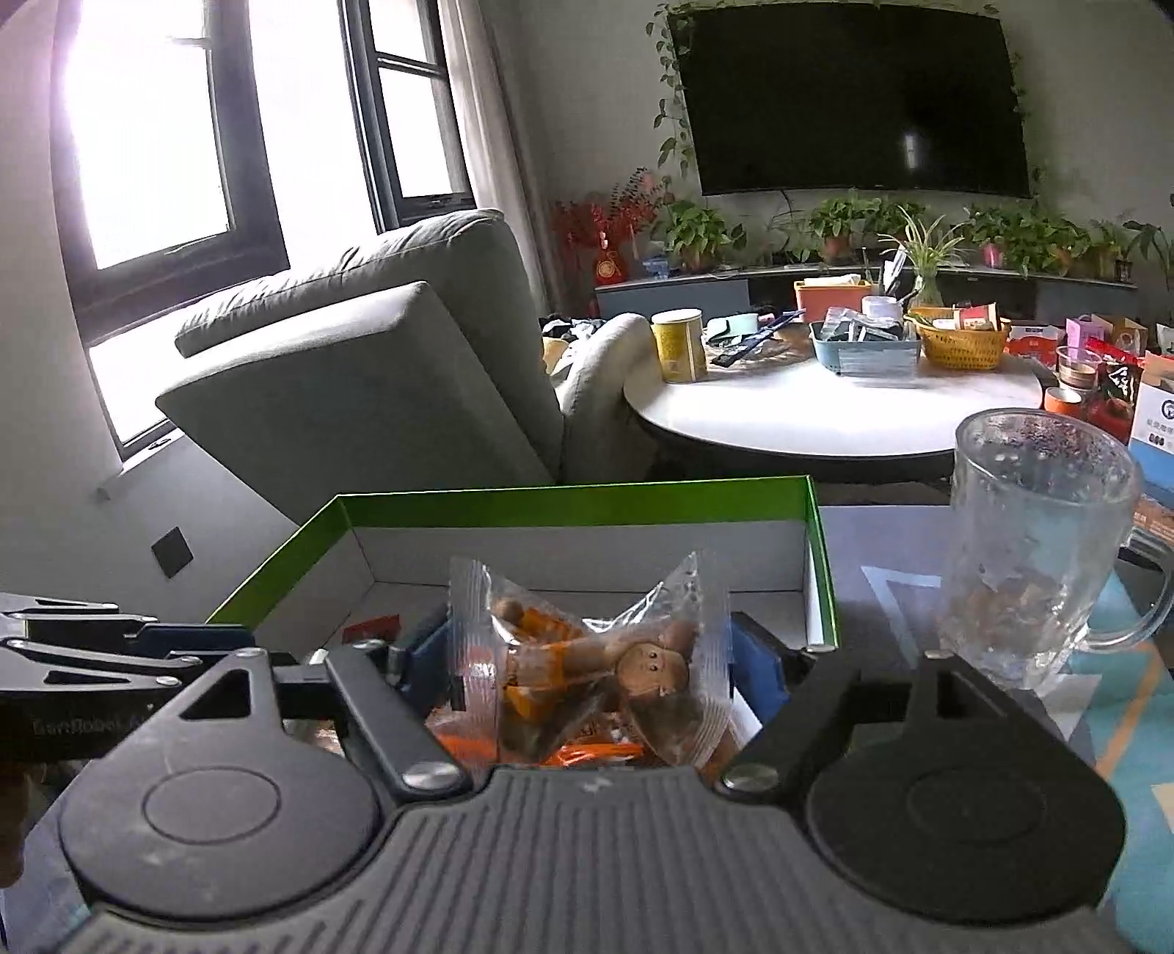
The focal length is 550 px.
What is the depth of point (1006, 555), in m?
0.158
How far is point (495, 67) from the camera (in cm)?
187.5
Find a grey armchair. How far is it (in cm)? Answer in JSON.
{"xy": [389, 369], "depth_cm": 52.7}
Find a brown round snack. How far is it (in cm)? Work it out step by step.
Position in the image: (650, 671)
Edges: (616, 673), (687, 666)
Apparent size = √((687 - 616)² + (673 - 666)²) = 71 px
Real size ≈ 1.6 cm
Depth = focal length × real size / apparent size = 550 × 1.6 / 71 = 12.4 cm
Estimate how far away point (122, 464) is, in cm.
82.9
